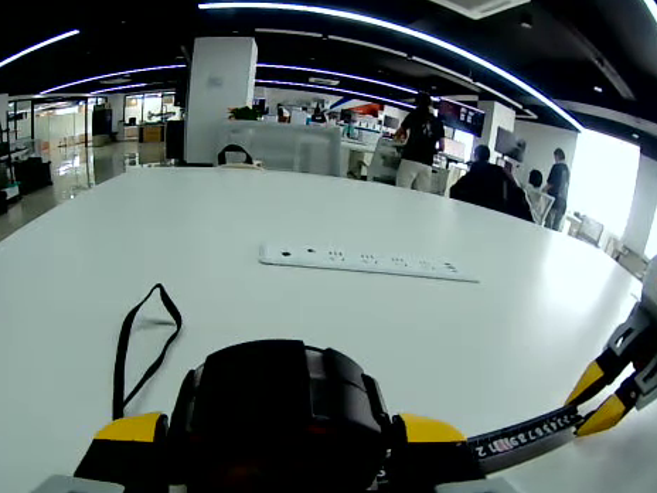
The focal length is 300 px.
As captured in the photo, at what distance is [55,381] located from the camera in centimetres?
12.0

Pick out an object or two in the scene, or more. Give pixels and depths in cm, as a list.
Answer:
- case (282, 420): 6.9 cm

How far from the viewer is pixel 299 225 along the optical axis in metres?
0.448

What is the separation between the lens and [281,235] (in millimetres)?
401

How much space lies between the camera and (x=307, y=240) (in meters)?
0.403

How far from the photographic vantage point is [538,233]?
34.68 inches

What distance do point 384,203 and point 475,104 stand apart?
6996mm

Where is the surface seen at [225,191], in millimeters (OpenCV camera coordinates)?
(-206, -115, 577)

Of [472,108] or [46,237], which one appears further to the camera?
[472,108]

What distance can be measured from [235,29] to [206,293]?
547.4 cm

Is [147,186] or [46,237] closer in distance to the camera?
[46,237]

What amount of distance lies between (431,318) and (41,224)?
598mm

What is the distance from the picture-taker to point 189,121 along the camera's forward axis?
4381 mm

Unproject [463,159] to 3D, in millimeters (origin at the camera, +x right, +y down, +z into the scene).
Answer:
(1849, -1207, 3656)

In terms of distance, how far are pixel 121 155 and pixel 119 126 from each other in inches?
38.69

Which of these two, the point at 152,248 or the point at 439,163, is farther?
the point at 439,163

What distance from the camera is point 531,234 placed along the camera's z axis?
31.71 inches

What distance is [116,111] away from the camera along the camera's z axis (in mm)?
4587
